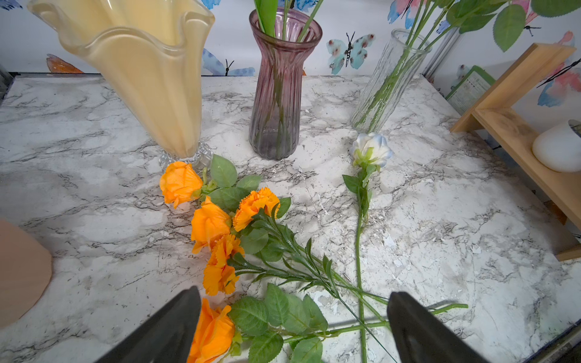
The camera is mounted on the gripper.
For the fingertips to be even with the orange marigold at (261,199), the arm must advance 7.2 in.
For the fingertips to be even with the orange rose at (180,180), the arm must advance 8.6 in.
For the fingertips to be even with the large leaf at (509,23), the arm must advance 11.2 in.
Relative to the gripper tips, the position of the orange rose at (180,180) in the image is higher.
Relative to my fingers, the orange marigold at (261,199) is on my left.
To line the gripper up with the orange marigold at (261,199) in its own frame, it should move 1.7 in to the left and 2.3 in down.
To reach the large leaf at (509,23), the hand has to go right.
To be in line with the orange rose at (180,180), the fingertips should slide 6.8 in to the left.
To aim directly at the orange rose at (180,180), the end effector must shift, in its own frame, down.
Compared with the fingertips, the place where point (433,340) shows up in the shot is lower.
